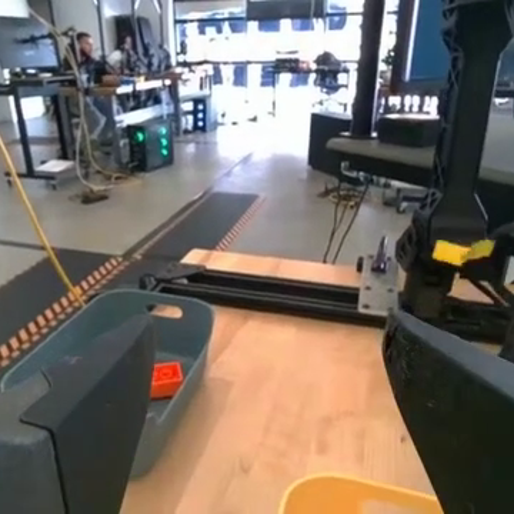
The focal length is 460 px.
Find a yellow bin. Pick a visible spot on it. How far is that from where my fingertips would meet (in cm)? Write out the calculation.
Where the fingertips would meet: pixel (266, 342), depth: about 11.0 cm
Yellow bin: pixel (323, 493), depth: about 30.8 cm
Forward = object depth - fingertip depth = 30.8 - 11.0 = 19.8 cm
Right of the fingertips: about 5.7 cm
Down from the fingertips: about 13.6 cm
Straight-line distance = sqrt(forward^2 + right^2 + down^2) = sqrt(19.8^2 + 5.7^2 + 13.6^2) = 24.7 cm
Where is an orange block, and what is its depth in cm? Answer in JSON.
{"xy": [167, 370], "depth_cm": 49.2}
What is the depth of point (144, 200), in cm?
380.9
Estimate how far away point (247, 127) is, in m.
5.61
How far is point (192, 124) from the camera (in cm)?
560.8
